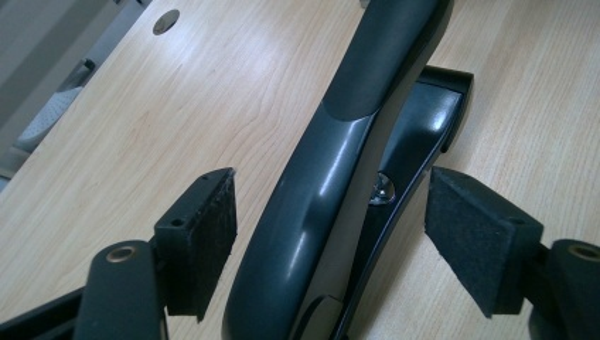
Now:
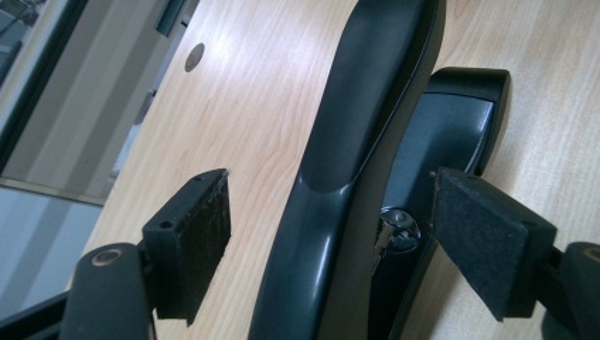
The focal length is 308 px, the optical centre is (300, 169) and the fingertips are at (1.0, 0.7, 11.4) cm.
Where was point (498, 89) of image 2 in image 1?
[466, 84]
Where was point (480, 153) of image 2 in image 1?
[447, 134]
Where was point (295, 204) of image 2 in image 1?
[313, 132]
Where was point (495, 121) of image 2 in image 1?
[463, 108]
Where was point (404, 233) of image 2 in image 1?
[380, 192]
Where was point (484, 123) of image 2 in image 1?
[453, 110]
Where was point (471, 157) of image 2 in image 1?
[440, 138]
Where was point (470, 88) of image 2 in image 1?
[444, 81]
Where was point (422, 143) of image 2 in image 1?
[402, 122]
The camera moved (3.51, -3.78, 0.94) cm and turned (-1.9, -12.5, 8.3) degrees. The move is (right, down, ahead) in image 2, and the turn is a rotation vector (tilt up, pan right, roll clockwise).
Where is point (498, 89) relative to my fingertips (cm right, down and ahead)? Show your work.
In image 1: (466, 84)
Lens distortion: small
Without the rotation = (466, 84) rotated by (1.9, 12.5, -8.3) degrees = (550, 26)
Parallax in y = 26 - 89 = -63 px
Pixels from centre = 26 - 169 = -143 px
Depth = (focal length · move down - pixels from centre · move ahead) / parallax = (308 · (-3.78) - (-143) · 0.94) / (-63) = (-1164.24 - (-134.42)) / (-63) = -1029.82 / (-63) = 16.3 cm
Right of the camera = (x - centre x) · depth / focal length = (498 - 300) · 16.3 / 308 = 10.5 cm
Down from the camera = (y - centre y) · depth / focal length = (89 - 169) · 16.3 / 308 = -4.2 cm
Offset = (right, down, depth) - fingertips = (10.5, -4.2, 16.3) - (1.0, 0.7, 11.4) = (9.5, -4.9, 4.9) cm
Between the fingers? no
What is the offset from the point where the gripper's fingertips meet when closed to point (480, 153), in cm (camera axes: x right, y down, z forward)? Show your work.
In image 1: (447, 134)
Lens distortion: small
Without the rotation = (447, 134) rotated by (1.9, 12.5, -8.3) degrees = (533, 88)
Parallax in y = 88 - 153 = -65 px
Pixels from centre = 88 - 169 = -81 px
Depth = (focal length · move down - pixels from centre · move ahead) / parallax = (308 · (-3.78) - (-81) · 0.94) / (-65) = (-1164.24 - (-76.14)) / (-65) = -1088.1 / (-65) = 16.7 cm
Right of the camera = (x - centre x) · depth / focal length = (480 - 300) · 16.7 / 308 = 9.8 cm
Down from the camera = (y - centre y) · depth / focal length = (153 - 169) · 16.7 / 308 = -0.9 cm
Offset = (right, down, depth) - fingertips = (9.8, -0.9, 16.7) - (1.0, 0.7, 11.4) = (8.8, -1.6, 5.3) cm
Between the fingers? no
